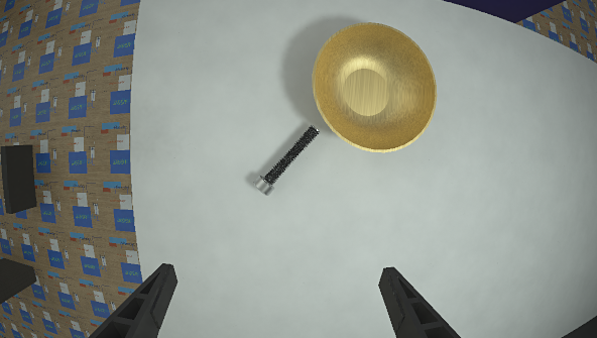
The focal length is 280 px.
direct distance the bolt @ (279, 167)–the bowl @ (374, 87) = 0.160 m
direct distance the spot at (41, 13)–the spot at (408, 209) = 1.896 m
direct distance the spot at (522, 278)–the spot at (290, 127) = 0.519 m
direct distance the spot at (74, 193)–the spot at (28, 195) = 0.313 m
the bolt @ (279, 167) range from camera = 0.337 m
